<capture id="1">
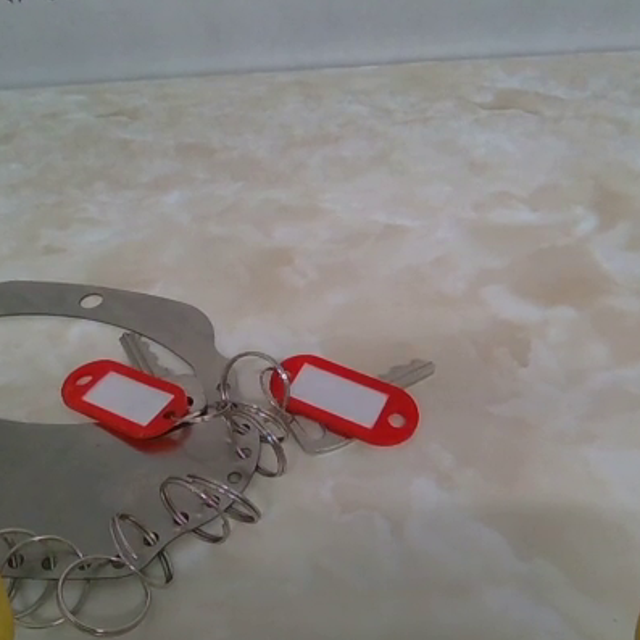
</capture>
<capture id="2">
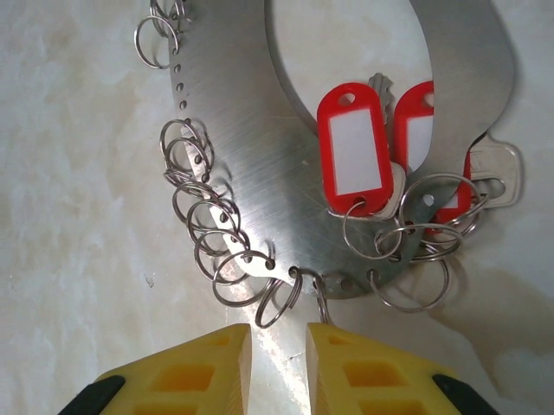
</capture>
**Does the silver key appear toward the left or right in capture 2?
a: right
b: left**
a

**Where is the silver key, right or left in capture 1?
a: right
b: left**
b

